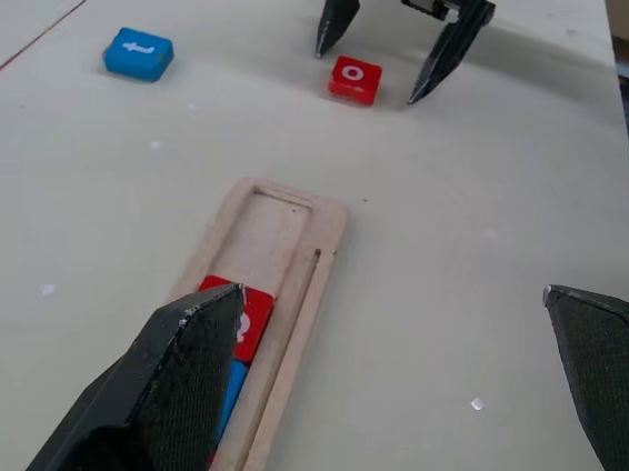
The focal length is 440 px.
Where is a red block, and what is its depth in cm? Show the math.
Position in the image: (353, 82)
Edge pixels: (333, 74), (376, 86)
Span in pixels = √((376 − 333)² + (86 − 74)²) = 45 px
Physical span ≈ 2.8 cm
Distance = focal length × physical span ÷ span in pixels = 440 × 2.8 ÷ 45 = 27.4 cm
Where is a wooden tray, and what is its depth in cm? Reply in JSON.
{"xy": [272, 239], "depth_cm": 20.4}
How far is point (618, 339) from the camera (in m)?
0.074
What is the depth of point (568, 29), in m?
0.382
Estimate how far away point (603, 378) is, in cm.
7.9
